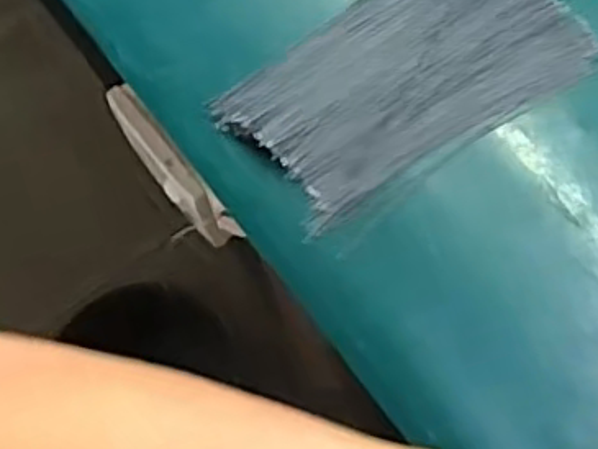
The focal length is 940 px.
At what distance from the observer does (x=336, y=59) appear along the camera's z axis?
1.612ft

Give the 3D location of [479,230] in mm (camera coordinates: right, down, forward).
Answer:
(91, 3, 464)

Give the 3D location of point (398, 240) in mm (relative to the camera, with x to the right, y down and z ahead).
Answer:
(51, 7, 465)

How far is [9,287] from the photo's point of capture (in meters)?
1.349

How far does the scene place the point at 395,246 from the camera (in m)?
0.465

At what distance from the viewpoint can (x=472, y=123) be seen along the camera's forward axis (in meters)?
0.478

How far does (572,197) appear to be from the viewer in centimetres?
46.6

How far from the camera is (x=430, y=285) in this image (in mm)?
458

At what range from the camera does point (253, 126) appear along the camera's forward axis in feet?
1.571

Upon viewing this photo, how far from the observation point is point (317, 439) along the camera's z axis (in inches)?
14.19

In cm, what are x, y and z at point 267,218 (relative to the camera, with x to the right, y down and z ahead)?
(-1.3, -0.3, 47.3)

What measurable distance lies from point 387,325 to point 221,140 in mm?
127

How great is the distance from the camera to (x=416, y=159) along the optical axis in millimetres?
473

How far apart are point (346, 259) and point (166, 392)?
0.140 m
